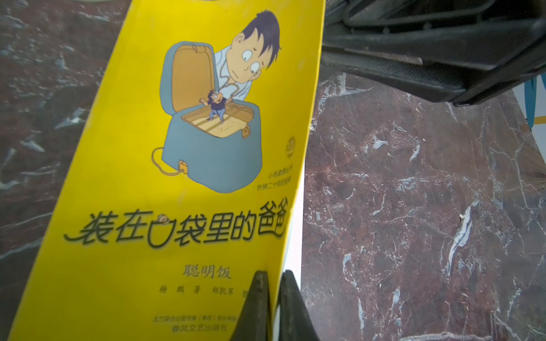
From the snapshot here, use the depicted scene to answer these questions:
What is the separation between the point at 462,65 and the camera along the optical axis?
82 millimetres

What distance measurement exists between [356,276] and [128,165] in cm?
18.9

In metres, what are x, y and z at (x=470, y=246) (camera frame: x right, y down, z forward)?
(0.246, 0.089, 0.236)

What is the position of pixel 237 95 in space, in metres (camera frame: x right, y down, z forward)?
(-0.024, -0.049, 0.134)

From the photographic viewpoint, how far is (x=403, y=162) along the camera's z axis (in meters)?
0.222

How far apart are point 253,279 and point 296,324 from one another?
1.13 inches

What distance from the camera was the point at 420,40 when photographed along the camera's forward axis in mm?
80

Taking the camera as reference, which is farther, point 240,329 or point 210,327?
point 210,327

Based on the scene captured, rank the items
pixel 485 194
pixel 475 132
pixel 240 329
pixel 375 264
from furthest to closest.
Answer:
pixel 475 132
pixel 485 194
pixel 375 264
pixel 240 329

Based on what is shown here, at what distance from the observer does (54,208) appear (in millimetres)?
104

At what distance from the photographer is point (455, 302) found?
0.206 meters

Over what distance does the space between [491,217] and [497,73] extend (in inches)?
11.84

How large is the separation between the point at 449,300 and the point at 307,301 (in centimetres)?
17.6

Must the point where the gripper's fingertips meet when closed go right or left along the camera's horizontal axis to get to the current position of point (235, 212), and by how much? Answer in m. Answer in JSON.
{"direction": "left", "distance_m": 0.022}

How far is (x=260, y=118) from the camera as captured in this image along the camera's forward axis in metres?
0.127

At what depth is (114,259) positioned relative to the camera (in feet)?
0.332

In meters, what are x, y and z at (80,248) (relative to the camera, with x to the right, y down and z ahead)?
(-0.100, 0.038, 0.099)

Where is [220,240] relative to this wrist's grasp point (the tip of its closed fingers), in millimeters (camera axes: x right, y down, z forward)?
(-30, -13, 13)

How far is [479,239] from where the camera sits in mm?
248

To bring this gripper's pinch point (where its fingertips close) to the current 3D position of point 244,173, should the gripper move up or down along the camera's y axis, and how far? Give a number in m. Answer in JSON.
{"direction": "up", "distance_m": 0.048}

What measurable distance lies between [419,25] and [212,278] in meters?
0.148

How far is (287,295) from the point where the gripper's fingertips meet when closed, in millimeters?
22

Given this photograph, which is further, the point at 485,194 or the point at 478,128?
the point at 478,128

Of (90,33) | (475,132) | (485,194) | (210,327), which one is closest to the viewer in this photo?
(210,327)

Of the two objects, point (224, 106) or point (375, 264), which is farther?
point (375, 264)

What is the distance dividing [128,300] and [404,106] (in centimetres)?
31.8

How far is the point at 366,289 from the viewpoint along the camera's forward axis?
166 mm
